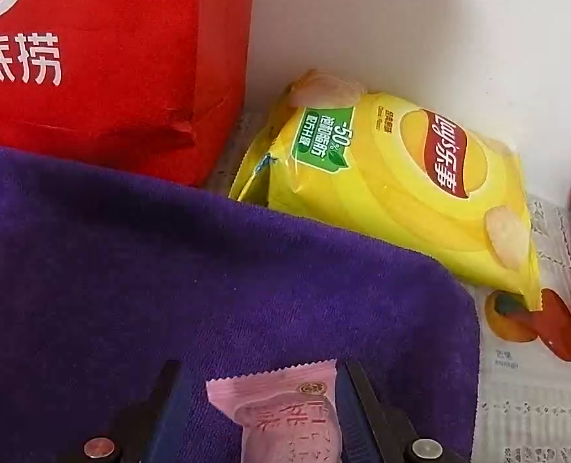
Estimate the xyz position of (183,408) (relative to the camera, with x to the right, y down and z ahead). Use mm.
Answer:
(-28, 49, 101)

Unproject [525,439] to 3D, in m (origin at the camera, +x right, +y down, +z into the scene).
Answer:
(0.126, 0.103, 0.161)

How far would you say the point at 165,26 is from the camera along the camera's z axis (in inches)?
5.25

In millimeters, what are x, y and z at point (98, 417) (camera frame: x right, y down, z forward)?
(-75, 74, 137)

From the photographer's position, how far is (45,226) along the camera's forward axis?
187 millimetres

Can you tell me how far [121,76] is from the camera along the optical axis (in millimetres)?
152

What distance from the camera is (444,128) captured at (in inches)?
9.06

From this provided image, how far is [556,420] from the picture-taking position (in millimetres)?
172

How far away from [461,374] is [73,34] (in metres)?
0.218

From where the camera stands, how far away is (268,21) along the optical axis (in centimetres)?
23.5

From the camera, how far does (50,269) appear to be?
0.571ft

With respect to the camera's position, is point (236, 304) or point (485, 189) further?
point (485, 189)

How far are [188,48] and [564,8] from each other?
23.3cm

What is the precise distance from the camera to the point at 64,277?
6.80 inches

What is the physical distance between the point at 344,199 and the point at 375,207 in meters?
0.016

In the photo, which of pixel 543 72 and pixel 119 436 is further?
pixel 543 72

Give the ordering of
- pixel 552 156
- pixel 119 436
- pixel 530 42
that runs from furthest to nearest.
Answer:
pixel 552 156 > pixel 530 42 > pixel 119 436

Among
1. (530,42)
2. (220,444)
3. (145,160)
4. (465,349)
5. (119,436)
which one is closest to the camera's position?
(119,436)

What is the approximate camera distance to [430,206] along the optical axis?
20.0cm

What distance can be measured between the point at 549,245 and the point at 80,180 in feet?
1.043

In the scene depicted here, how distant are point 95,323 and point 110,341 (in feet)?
0.039

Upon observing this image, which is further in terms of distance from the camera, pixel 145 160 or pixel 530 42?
pixel 530 42

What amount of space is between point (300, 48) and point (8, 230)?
20.9 cm
